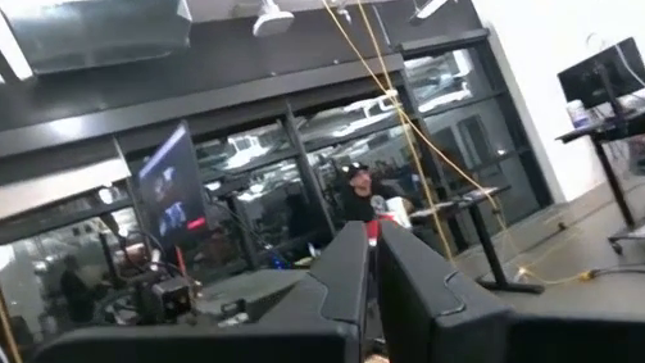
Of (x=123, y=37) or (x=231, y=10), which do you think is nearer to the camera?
(x=123, y=37)

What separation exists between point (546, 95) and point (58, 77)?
14.543 ft

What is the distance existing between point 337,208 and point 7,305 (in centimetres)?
247.8

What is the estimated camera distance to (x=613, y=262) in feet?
9.376

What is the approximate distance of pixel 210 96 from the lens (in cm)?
323.4

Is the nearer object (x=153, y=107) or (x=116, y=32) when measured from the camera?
(x=116, y=32)

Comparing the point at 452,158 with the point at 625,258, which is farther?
the point at 452,158

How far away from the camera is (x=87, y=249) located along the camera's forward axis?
3.051 m

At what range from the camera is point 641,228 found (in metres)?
2.878

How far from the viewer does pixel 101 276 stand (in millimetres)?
3059

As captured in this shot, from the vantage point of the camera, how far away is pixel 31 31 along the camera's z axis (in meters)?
2.369

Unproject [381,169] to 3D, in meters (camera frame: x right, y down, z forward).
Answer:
(0.553, -0.111, 3.872)

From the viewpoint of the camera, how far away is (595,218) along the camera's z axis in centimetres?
391.5

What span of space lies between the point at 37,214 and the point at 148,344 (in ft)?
11.600

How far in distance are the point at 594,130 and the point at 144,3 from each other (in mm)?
3000

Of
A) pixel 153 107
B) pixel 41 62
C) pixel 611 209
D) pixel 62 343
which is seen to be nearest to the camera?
pixel 62 343

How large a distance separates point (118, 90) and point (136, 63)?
0.243m

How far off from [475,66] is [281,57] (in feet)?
7.278

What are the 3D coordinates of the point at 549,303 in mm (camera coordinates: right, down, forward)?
(1445, 774, 2630)

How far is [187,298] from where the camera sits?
2.017 feet

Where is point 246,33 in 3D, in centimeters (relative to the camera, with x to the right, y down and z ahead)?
(-63.3, -123.9, 344.0)

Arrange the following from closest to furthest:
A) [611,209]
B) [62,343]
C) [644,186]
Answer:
1. [62,343]
2. [644,186]
3. [611,209]

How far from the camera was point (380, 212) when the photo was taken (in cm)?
268.0
